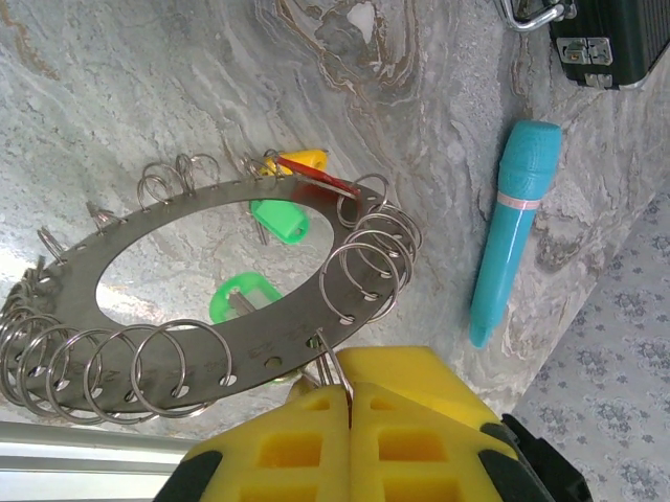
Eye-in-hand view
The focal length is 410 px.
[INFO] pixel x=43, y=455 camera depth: 232 mm
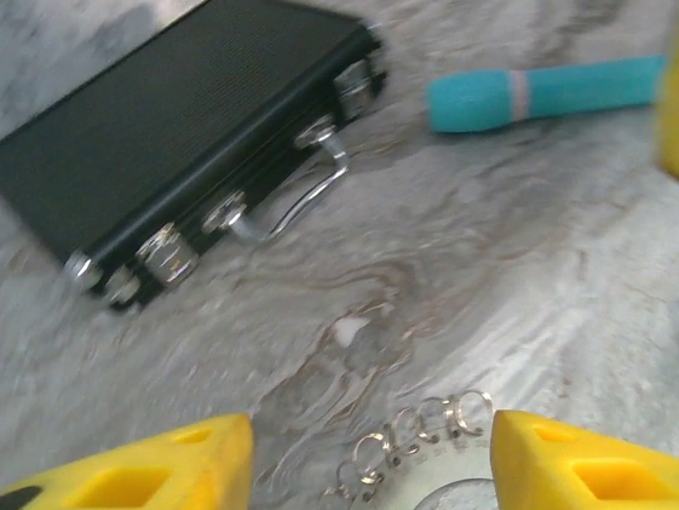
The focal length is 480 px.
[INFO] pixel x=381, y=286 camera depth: 309 mm
